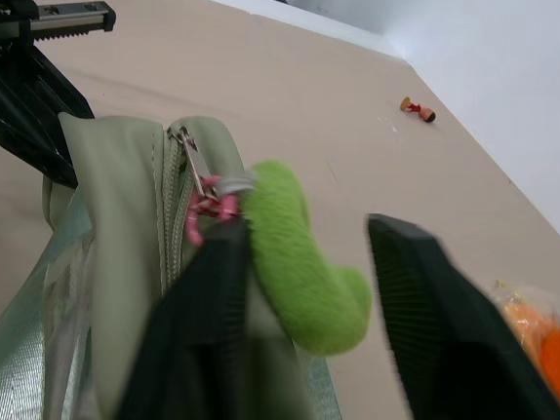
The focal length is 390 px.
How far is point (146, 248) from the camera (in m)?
0.099
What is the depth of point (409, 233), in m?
0.085
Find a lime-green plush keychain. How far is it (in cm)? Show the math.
Position in the image: (301, 263)
Endpoints: (249, 194), (356, 346)
Size in the image = √((356 − 249)² + (346 − 194)²) = 186 px
Actual size ≈ 4.6 cm
Distance from the camera = focal length × actual size ÷ size in the image = 390 × 4.6 ÷ 186 = 9.6 cm
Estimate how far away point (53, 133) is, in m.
0.149
